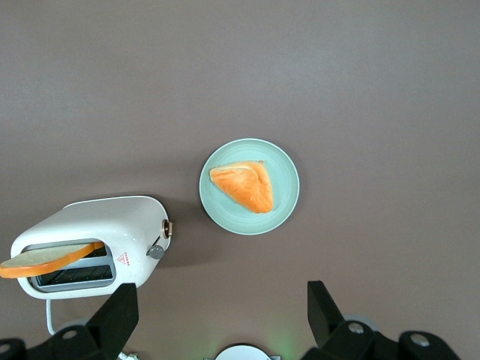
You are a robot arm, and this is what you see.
the toaster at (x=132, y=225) L/R of the fingertips: left
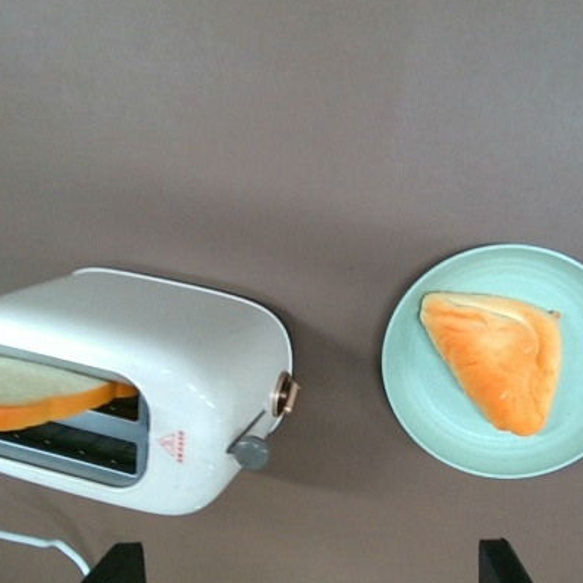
the green plate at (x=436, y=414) L/R of the fingertips: right
